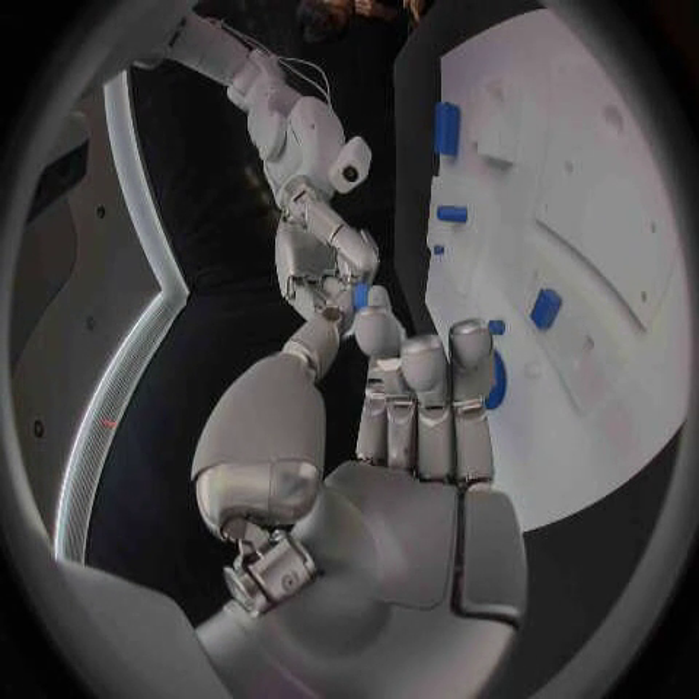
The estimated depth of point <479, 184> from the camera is 6.8 in.
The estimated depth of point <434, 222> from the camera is 11.8 in.
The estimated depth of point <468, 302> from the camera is 9.7 in.
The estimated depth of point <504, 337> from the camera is 6.8 in.
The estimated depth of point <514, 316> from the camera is 6.0 in.
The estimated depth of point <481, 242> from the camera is 7.5 in.
